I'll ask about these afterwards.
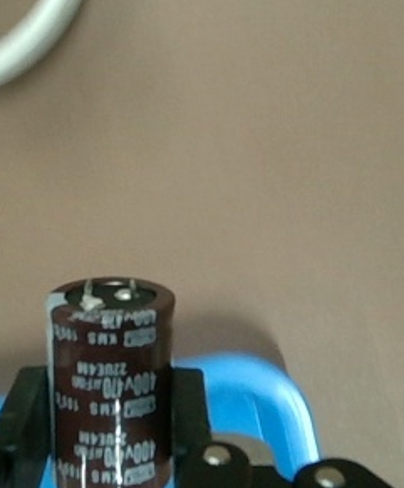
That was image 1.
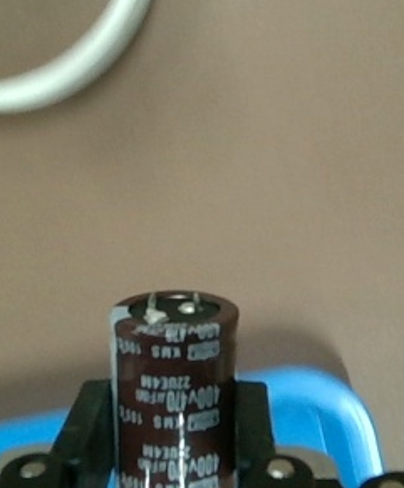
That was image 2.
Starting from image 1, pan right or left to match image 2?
left
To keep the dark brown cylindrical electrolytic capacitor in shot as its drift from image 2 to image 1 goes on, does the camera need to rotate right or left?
left
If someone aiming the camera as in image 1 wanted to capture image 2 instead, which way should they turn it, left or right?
left
